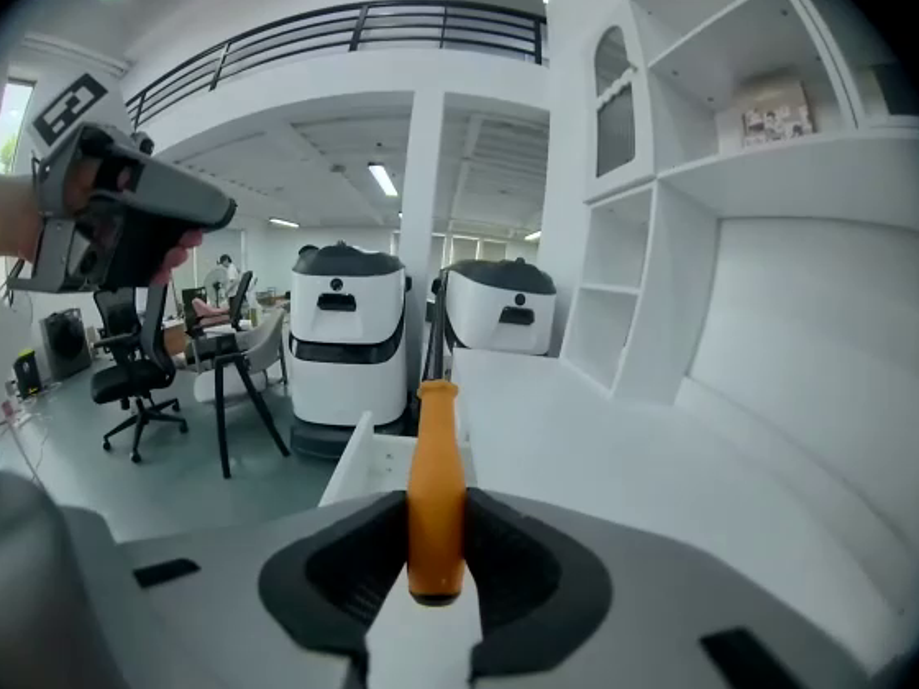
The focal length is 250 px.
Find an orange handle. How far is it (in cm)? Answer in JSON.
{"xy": [435, 489], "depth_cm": 10.1}
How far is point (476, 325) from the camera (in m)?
1.05
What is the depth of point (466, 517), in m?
0.10
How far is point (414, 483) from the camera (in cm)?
10.4
